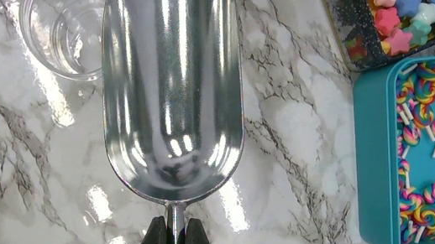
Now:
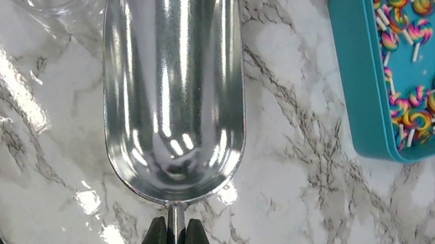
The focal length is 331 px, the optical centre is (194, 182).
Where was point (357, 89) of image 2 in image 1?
[370, 180]
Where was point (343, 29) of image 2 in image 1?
[365, 119]
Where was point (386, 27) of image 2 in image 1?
[409, 121]
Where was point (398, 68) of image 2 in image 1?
[416, 162]
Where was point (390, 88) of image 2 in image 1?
[404, 181]
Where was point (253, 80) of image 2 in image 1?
[266, 154]
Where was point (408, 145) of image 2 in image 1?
[416, 241]
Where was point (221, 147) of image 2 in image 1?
moved
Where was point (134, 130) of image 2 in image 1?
moved
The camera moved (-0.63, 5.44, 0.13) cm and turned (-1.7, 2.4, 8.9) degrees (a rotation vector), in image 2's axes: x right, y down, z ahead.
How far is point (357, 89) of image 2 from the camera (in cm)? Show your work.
Match in image 1: (370, 180)
Lens distortion: small
Corrected for the turn = (370, 180) rotated by (1.7, -2.4, -8.9) degrees = (350, 145)
Parallax in y = 145 − 89 = 56 px
Pixels from centre = 145 − 182 = -37 px
Depth = (focal length × move down − pixels from centre × move ahead) / parallax = (331 × 5.44 − (-37) × 0.13) / 56 = (1800.64 − (-4.81)) / 56 = 1805.45 / 56 = 32.2 cm
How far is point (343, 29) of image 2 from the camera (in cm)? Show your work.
Match in image 1: (365, 119)
Lens distortion: small
Corrected for the turn = (365, 119) rotated by (1.7, -2.4, -8.9) degrees = (337, 86)
Parallax in y = 86 − 29 = 57 px
Pixels from centre = 86 − 182 = -96 px
Depth = (focal length × move down − pixels from centre × move ahead) / parallax = (331 × 5.44 − (-96) × 0.13) / 57 = (1800.64 − (-12.48)) / 57 = 1813.12 / 57 = 31.8 cm
